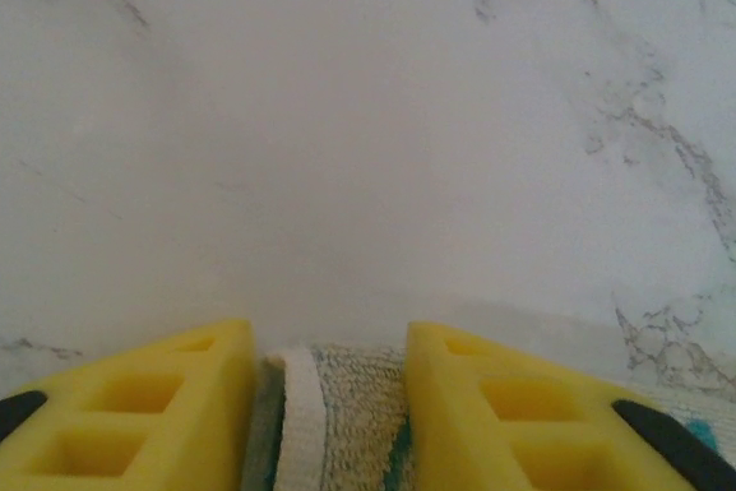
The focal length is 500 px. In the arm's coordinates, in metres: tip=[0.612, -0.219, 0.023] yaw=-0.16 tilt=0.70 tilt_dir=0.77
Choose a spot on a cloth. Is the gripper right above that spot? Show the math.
Cloth: at (329, 438)
Spot straight below the gripper: (331, 346)
Error right in the image ≈ -0.006 m
Error up in the image ≈ -0.010 m
Image right, in the arm's axes = (cos(yaw), sin(yaw)) = (cos(-0.16), sin(-0.16)) = (0.987, -0.159)
Image up, in the arm's axes = (-sin(yaw), cos(yaw)) = (0.159, 0.987)
Move = error right × image right + error up × image up = -0.006 × (0.987, -0.159) + (-0.010) × (0.159, 0.987) = (-0.008, -0.009) m
Target = tip + move = (0.612, -0.219) + (-0.008, -0.009) = (0.604, -0.228) m
Distance to move = √((-0.008)² + (-0.009)²) = 0.012 m
Lined up (within 0.02 m)? 0.012 < 0.02, so yes
